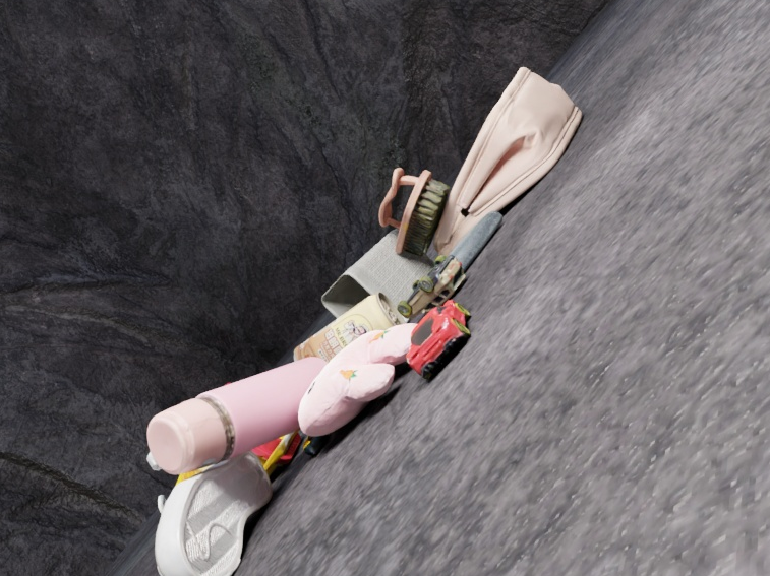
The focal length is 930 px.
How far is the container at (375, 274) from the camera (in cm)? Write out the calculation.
Edges: (396, 234), (324, 306)
True size across the view ≈ 13.0 cm
Size in pixels = √((396 − 324)² + (306 − 234)²) = 102 px
Depth = focal length × true size / size in pixels = 930 × 13.0 / 102 = 118.5 cm
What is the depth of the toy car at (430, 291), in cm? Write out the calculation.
Edges: (403, 317), (460, 261)
True size across the view ≈ 8.0 cm
Size in pixels = √((460 − 403)² + (317 − 261)²) = 80 px
Depth = focal length × true size / size in pixels = 930 × 8.0 / 80 = 93.0 cm
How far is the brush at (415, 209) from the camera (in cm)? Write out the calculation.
Edges: (428, 170), (398, 254)
True size across the view ≈ 10.4 cm
Size in pixels = √((428 − 398)² + (254 − 170)²) = 89 px
Depth = focal length × true size / size in pixels = 930 × 10.4 / 89 = 108.7 cm
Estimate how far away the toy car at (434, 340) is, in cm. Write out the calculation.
Edges: (464, 307), (410, 367)
True size across the view ≈ 6.1 cm
Size in pixels = √((464 − 410)² + (367 − 307)²) = 81 px
Depth = focal length × true size / size in pixels = 930 × 6.1 / 81 = 70.0 cm
